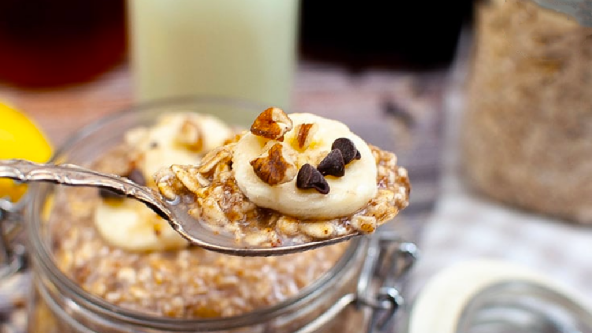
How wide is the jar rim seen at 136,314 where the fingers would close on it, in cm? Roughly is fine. approximately 7 cm
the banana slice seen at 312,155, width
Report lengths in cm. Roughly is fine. approximately 3 cm
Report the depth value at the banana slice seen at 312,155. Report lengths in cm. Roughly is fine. approximately 23 cm
